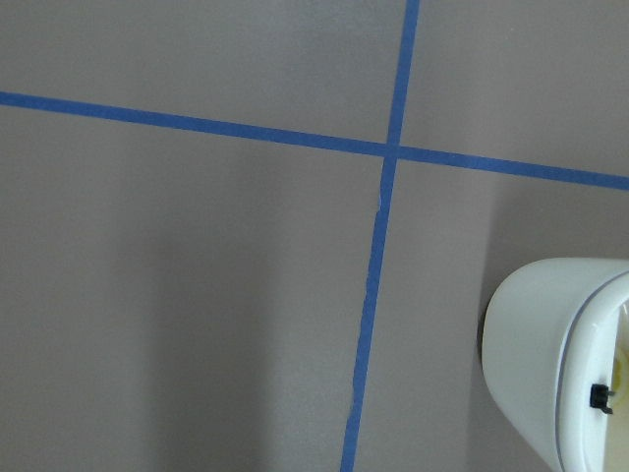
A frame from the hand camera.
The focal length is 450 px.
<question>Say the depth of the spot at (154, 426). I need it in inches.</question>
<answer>approx. 13.6 in</answer>
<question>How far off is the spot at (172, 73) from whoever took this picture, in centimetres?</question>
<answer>approx. 34.4 cm</answer>
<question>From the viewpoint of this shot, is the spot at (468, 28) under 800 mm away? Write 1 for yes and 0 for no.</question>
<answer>1</answer>
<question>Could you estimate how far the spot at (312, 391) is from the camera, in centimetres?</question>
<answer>approx. 34.7 cm</answer>
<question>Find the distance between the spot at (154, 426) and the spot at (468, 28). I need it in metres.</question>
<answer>approx. 0.385 m</answer>
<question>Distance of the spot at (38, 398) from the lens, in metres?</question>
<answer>approx. 0.346 m</answer>
